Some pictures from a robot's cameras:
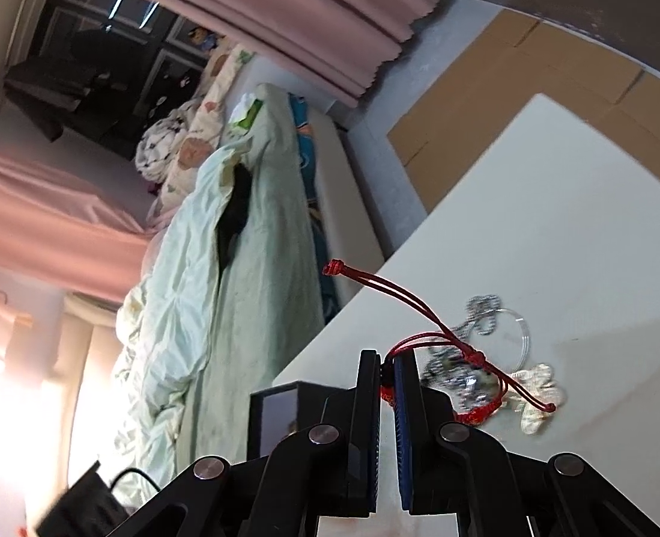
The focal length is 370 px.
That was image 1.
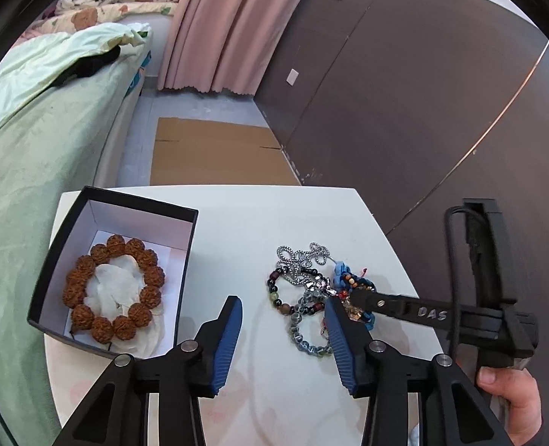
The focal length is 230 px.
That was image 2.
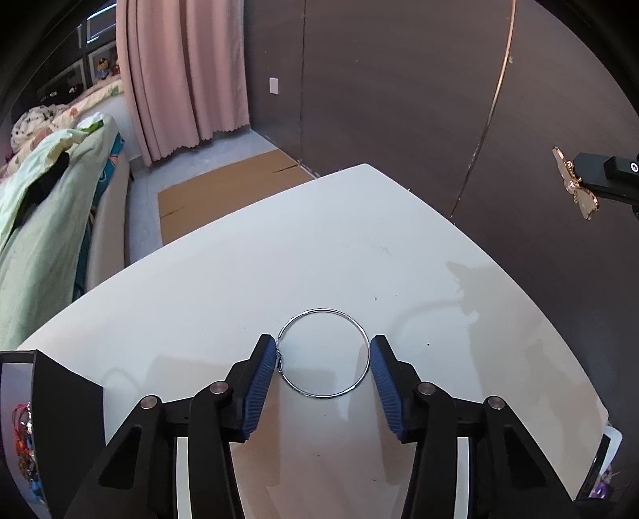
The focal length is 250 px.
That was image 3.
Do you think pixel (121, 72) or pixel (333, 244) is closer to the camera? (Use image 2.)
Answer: Pixel (333, 244).
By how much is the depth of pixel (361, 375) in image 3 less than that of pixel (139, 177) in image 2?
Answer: 66.8 cm.
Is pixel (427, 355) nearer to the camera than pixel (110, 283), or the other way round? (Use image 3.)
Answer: Pixel (427, 355).
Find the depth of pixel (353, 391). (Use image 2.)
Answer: Roughly 5.9 cm.
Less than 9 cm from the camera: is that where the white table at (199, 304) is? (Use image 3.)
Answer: No.
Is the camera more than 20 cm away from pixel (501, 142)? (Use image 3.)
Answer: Yes.
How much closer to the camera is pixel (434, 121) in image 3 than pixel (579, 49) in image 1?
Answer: 21.9 cm.
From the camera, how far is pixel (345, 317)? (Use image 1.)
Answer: Roughly 37.2 cm.
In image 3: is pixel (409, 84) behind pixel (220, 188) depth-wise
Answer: No.
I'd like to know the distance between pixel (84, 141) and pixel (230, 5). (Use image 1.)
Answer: Roughly 167.5 cm.
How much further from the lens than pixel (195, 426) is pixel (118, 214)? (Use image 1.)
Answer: Roughly 105.3 cm.
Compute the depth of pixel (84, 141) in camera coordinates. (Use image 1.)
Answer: Roughly 211.0 cm.
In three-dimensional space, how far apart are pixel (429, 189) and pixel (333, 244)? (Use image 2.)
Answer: Roughly 48.0 cm.
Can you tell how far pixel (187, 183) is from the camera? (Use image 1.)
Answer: Roughly 184.3 cm.
